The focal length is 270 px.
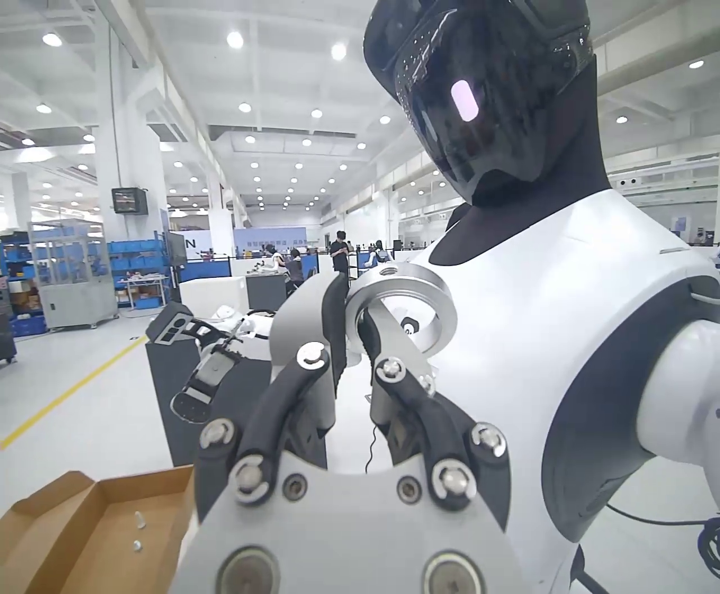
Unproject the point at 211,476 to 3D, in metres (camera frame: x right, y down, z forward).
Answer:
(-0.034, 0.043, 0.064)

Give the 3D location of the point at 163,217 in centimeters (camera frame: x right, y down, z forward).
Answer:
(-384.4, -169.5, 536.9)

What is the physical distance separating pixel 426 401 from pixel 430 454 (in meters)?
0.016

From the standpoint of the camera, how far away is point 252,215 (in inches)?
302.52

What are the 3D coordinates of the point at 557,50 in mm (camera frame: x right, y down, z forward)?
(155, -188, 181)

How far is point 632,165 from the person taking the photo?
556.1cm

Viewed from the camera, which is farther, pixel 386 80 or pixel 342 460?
pixel 342 460

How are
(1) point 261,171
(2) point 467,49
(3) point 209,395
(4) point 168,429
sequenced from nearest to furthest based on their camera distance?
(2) point 467,49
(3) point 209,395
(4) point 168,429
(1) point 261,171

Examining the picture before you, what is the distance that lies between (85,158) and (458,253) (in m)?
7.802

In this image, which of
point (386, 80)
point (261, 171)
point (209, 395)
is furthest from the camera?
point (261, 171)

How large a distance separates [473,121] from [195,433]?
5.012 feet

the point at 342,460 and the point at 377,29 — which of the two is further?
the point at 342,460

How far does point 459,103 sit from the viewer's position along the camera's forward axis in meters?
0.229

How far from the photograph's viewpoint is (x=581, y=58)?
18.9 centimetres

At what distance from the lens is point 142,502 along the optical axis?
570mm

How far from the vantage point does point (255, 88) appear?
529.1 centimetres

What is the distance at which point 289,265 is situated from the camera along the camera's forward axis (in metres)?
5.093

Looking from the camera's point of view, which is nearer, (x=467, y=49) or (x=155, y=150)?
(x=467, y=49)

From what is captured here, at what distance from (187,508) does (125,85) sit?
22.162 feet

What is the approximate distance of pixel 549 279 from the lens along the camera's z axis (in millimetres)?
193

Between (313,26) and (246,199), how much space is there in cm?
460.9

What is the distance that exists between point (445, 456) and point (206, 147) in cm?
849.9

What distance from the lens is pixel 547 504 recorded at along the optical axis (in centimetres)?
19.4
